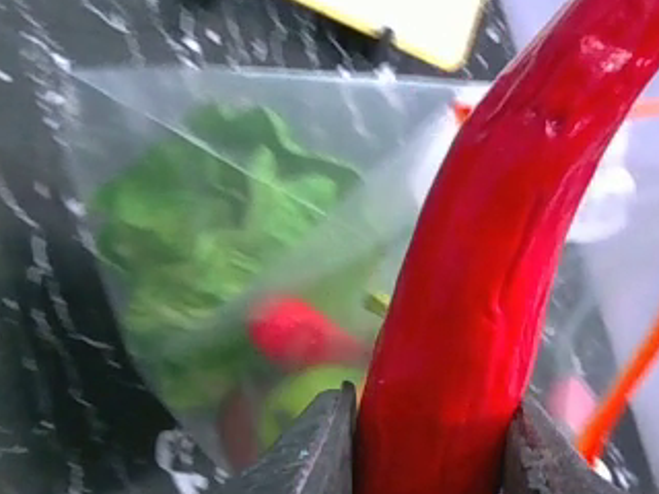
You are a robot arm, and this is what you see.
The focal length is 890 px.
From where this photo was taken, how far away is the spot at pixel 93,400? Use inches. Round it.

18

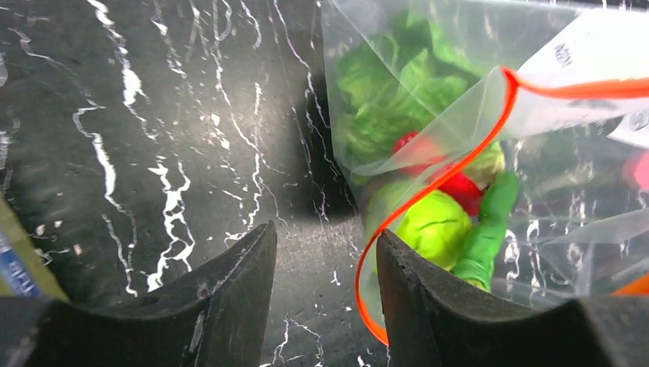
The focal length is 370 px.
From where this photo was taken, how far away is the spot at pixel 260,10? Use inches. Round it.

13

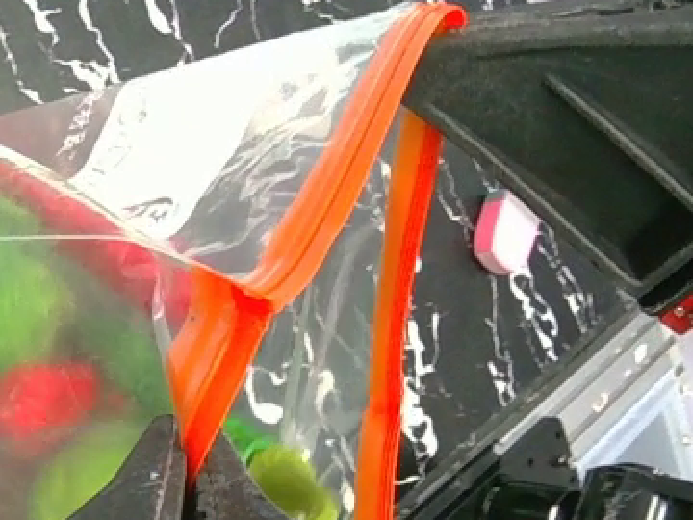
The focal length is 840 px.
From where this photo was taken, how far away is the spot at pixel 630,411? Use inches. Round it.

30

